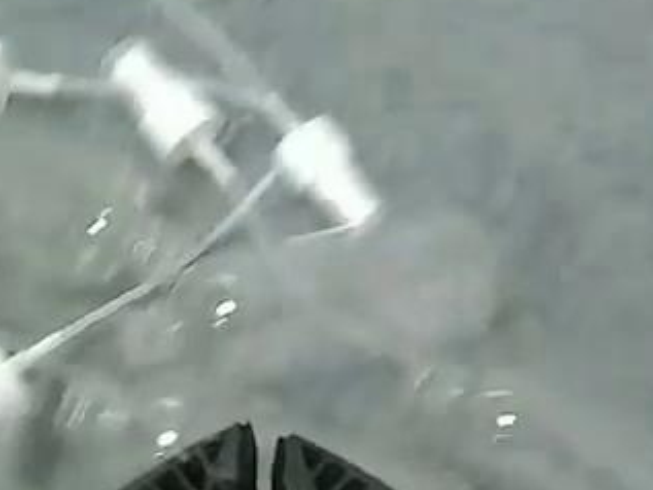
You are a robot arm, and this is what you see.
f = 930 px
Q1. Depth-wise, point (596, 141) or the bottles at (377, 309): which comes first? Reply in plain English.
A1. Between the bottles at (377, 309) and point (596, 141), the nearer to the camera turns out to be the bottles at (377, 309).

